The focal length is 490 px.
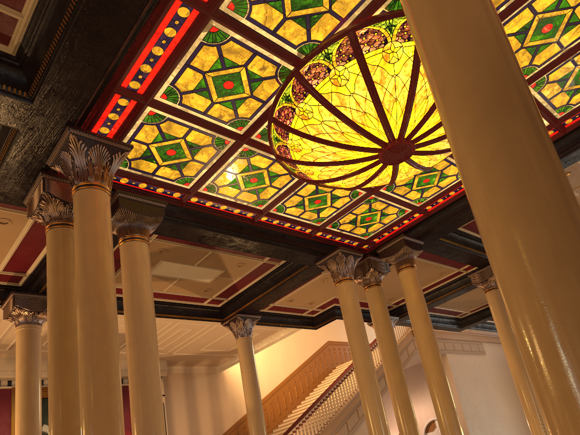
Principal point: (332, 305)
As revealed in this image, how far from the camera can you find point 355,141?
226 inches

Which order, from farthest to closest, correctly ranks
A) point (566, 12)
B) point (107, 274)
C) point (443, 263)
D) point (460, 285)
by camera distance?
1. point (460, 285)
2. point (443, 263)
3. point (566, 12)
4. point (107, 274)

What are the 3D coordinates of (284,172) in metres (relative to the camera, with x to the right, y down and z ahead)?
(-0.64, -1.85, 6.87)

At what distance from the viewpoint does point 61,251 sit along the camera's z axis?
5.40 metres

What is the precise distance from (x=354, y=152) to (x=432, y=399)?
4.43 meters

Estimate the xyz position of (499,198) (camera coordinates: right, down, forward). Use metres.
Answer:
(0.60, -0.38, 1.74)

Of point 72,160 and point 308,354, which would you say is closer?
point 72,160

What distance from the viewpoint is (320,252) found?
9010 mm

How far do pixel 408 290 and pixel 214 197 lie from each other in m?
3.79

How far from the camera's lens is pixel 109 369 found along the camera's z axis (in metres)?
4.41

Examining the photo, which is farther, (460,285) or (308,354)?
(308,354)

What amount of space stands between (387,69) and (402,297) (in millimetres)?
8630

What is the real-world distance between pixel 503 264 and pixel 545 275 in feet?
0.54

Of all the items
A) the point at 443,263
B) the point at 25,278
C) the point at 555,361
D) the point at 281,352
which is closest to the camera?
the point at 555,361

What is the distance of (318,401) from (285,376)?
4896 millimetres

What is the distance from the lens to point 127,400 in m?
13.6

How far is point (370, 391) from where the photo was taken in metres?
8.22

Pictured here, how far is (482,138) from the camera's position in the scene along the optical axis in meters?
1.81

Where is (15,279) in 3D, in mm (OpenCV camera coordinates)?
(-5146, -421, 8067)

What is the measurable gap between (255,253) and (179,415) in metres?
8.27

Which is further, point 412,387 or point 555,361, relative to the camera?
point 412,387

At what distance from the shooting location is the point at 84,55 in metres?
4.22

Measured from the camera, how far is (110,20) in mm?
3980
